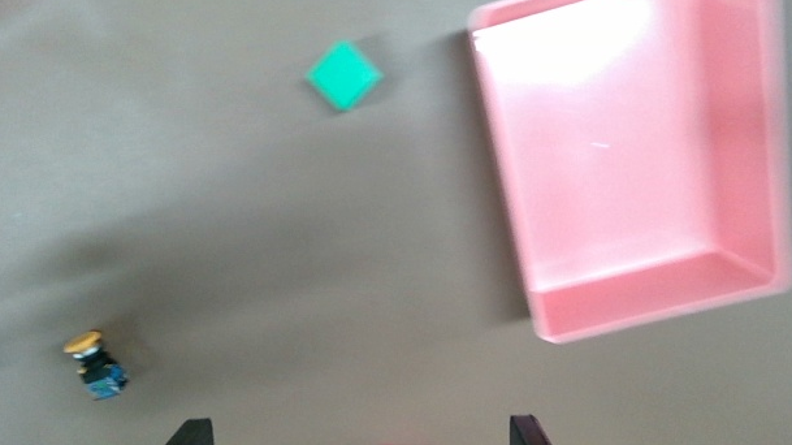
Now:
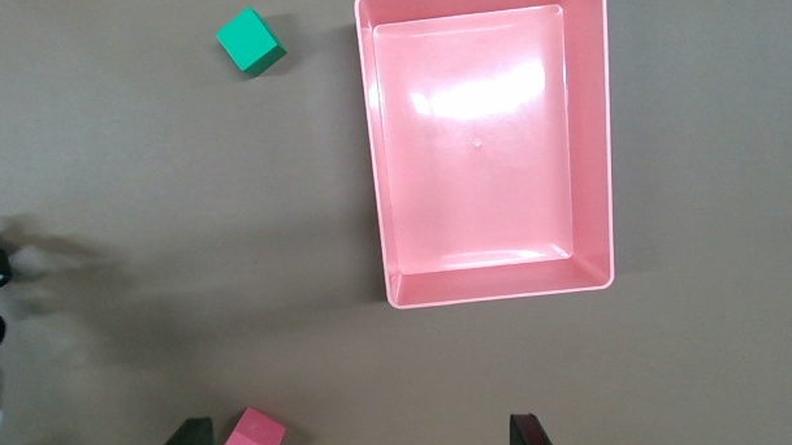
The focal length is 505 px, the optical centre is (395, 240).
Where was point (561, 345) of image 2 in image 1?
[710, 340]
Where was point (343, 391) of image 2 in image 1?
[483, 417]
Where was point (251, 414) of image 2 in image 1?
out of view
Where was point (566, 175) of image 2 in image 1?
[705, 161]
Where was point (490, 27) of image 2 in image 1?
[608, 12]
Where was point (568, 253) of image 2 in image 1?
[715, 247]
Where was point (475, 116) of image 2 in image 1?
[598, 114]
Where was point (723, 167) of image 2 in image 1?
out of view
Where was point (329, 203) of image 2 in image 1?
[448, 231]
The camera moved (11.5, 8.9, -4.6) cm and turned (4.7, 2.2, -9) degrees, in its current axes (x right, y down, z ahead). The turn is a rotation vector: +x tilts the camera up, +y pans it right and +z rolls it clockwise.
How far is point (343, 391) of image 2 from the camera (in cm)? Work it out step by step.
In image 1: (483, 417)
Lens distortion: small
Without the rotation = (483, 417) rotated by (-4.7, -2.2, 9) degrees = (433, 474)
Disparity in x = 433 - 343 = 90 px
Pixels from centre = 433 - 395 = 38 px
Depth = (focal length × move right - pixels from centre × move ahead) / disparity = (505 × 11.5 - 38 × (-4.6)) / 90 = (5807.5 - (-174.8)) / 90 = 5982.3 / 90 = 66.5 cm
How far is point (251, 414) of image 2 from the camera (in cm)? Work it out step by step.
In image 1: out of view, so can't triangulate
Estimated depth ≈ 66.4 cm
